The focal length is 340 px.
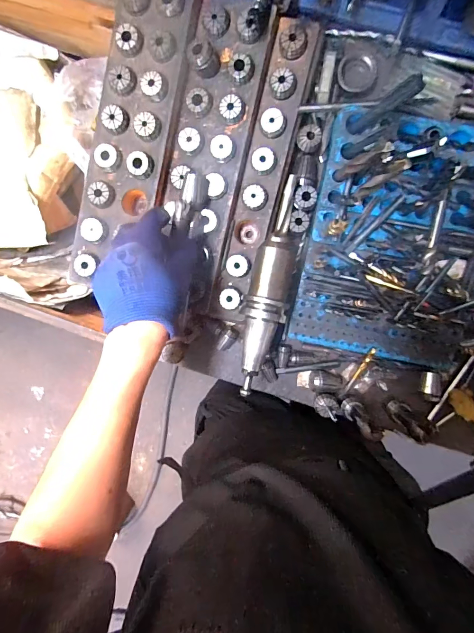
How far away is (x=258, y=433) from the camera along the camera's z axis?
51.2cm

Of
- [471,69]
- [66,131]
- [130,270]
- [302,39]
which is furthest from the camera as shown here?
[66,131]

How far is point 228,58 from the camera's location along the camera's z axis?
40.4 cm

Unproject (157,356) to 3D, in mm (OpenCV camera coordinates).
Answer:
(-80, 40, 342)

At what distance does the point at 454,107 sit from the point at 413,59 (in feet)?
0.266

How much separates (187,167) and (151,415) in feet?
3.680

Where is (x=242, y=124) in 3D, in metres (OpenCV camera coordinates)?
(0.007, -0.234, 0.416)

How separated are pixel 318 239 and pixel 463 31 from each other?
0.936 ft

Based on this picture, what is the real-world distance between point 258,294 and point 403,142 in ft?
0.815

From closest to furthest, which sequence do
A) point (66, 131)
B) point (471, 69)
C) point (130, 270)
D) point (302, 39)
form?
point (130, 270) < point (302, 39) < point (471, 69) < point (66, 131)

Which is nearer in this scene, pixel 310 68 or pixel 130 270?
pixel 130 270

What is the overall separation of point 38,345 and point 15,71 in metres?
0.986

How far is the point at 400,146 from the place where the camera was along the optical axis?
0.406 metres

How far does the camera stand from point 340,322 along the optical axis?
47.6 cm

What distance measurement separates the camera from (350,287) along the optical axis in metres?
0.447

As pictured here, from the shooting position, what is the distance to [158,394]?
4.387ft

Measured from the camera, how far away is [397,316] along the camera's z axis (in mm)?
451

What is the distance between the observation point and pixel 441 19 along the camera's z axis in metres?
0.397

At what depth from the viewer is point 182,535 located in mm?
341

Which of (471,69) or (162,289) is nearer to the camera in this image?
(162,289)

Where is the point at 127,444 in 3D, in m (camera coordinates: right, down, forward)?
(-0.109, 0.128, 0.342)

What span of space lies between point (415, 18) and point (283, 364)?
45.4cm

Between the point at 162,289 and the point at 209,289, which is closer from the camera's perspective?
the point at 162,289
